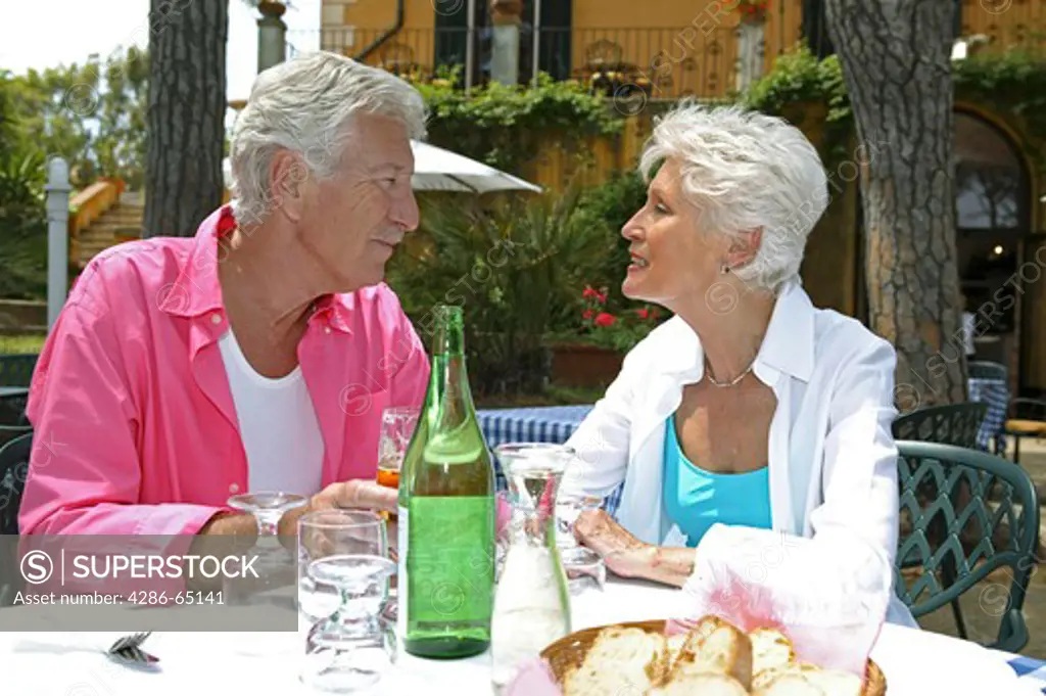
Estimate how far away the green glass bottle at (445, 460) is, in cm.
112.9
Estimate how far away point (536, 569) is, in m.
1.01
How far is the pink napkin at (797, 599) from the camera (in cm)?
103.7
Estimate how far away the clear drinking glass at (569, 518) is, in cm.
153.7
